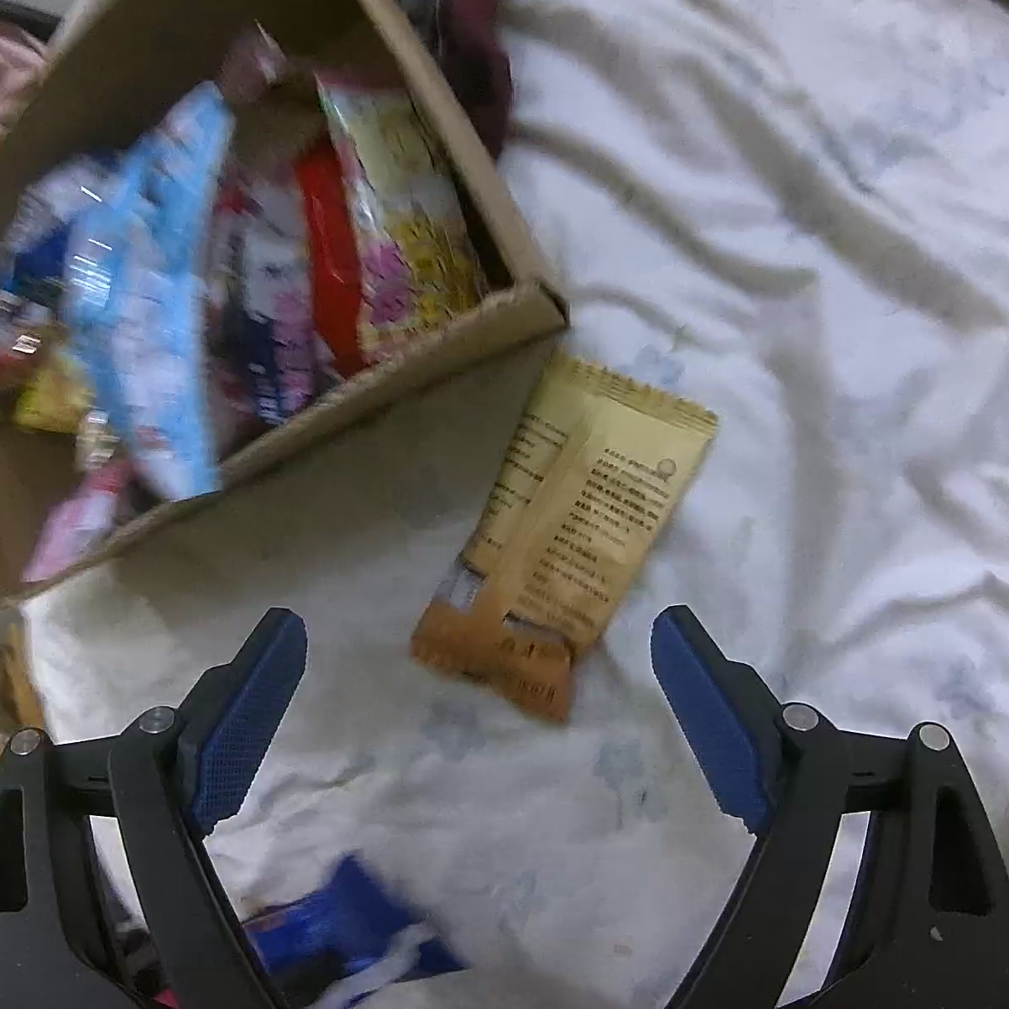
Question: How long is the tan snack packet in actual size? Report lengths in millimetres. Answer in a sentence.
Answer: Measured along its longest side, the tan snack packet is about 104 mm.

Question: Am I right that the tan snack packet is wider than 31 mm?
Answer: Yes.

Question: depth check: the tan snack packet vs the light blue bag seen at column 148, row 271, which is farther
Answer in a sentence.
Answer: Comparing the light blue bag seen at column 148, row 271 and the tan snack packet, the more distant object is the tan snack packet.

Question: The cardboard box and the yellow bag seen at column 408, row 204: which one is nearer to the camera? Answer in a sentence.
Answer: In the comparison between the cardboard box and the yellow bag seen at column 408, row 204, the closer to the camera is the cardboard box.

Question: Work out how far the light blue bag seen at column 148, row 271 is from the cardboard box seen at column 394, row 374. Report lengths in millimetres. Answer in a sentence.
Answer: A straight line from the light blue bag seen at column 148, row 271 to the cardboard box would be 74 mm long.

